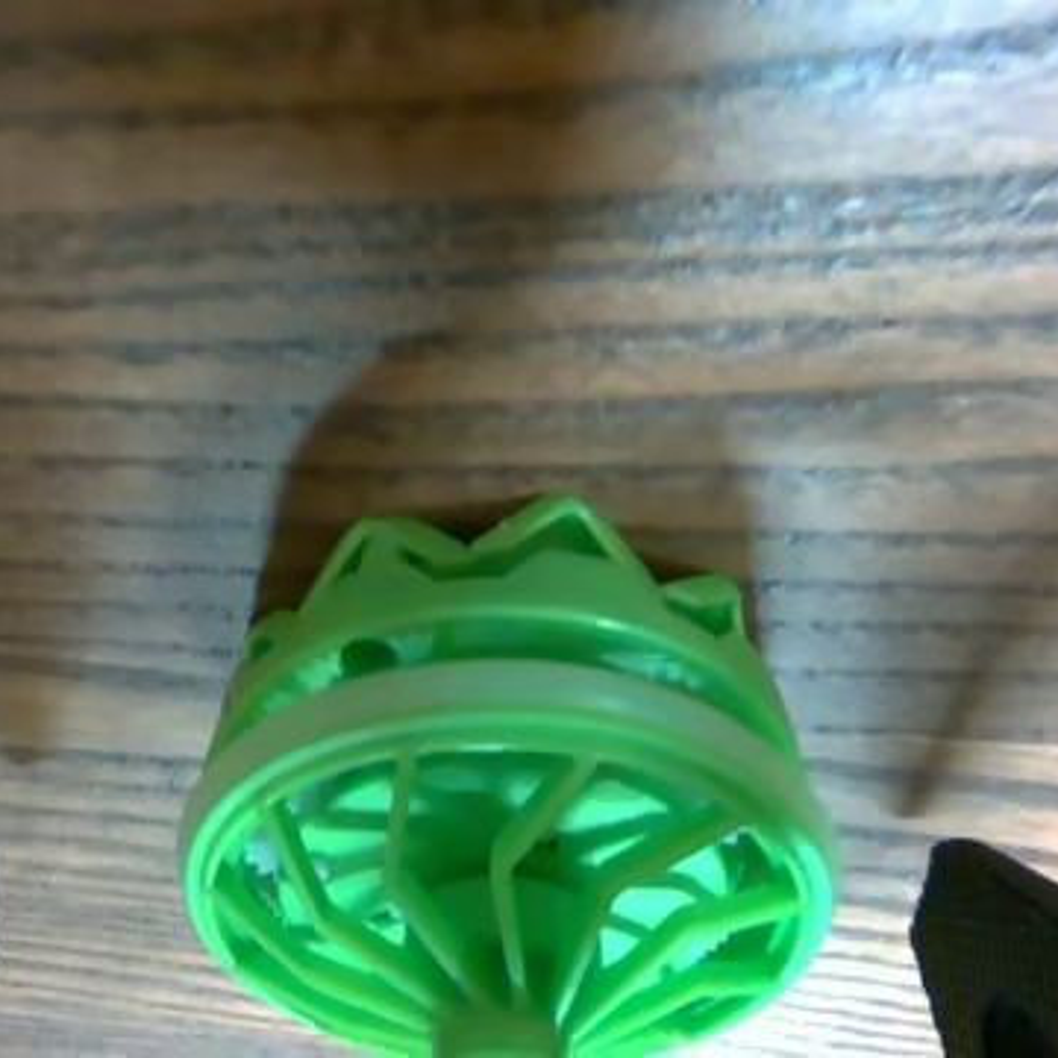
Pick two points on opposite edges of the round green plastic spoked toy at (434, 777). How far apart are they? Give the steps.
True span ≈ 4.3 cm
Opposite edges: (201, 777), (806, 777)
Apparent span = 806 - 201 = 605 px
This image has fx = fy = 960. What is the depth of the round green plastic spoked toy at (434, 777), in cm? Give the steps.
Depth = focal length * true span / apparent span = 960 * 4.3 / 605 = 6.8 cm
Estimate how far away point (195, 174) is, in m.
0.066
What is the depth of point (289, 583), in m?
0.087
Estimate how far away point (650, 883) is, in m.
0.071
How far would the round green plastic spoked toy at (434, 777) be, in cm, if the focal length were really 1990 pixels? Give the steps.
Depth = focal length * true span / apparent span = 1990 * 4.3 / 605 = 14.1 cm
